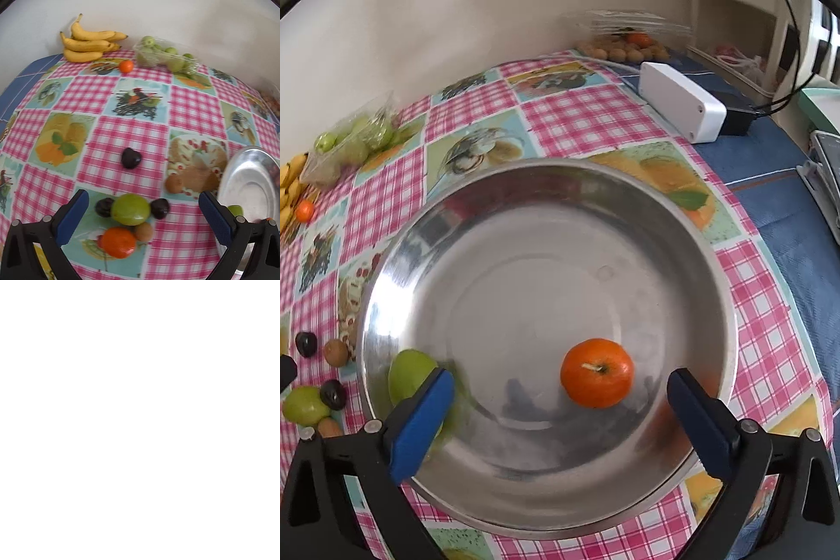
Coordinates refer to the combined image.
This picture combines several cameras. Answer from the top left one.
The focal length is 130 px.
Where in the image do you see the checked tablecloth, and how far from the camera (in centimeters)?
[132,133], 21.5 centimeters

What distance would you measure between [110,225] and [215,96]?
0.35 metres

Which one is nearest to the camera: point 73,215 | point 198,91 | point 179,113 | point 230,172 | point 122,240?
point 73,215

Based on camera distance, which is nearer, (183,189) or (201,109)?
(183,189)

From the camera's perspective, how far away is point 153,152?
0.658 ft

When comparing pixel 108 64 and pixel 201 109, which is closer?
pixel 201 109

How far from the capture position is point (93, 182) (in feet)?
0.57

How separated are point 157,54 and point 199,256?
1.348ft

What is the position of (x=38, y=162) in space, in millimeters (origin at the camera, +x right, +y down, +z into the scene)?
(-180, 35, 180)

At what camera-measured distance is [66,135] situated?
209 millimetres

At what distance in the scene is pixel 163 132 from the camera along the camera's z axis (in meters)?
0.22

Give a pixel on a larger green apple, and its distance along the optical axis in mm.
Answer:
(130, 209), 119 mm

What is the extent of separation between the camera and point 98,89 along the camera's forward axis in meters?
0.27

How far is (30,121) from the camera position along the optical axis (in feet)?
0.74

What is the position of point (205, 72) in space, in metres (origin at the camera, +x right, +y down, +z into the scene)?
(0.207, -0.223, 0.350)

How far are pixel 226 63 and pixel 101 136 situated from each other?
1.595 feet

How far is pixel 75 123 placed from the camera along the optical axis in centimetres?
22.3

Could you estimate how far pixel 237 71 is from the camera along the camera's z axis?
1.152 feet

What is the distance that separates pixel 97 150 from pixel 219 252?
0.23m
